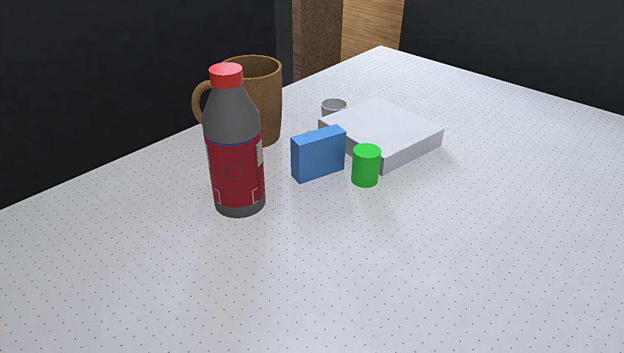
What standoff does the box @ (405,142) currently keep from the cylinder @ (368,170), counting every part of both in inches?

approx. 0.2 inches

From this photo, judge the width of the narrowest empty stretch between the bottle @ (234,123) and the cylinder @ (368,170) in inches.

approx. 4.1 inches

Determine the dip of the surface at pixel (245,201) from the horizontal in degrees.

approx. 90 degrees

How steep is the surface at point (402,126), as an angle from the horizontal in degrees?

approx. 0 degrees

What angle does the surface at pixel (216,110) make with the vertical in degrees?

approx. 26 degrees

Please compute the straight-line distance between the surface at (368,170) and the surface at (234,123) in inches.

approx. 6.7 inches

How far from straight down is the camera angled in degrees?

approx. 54 degrees

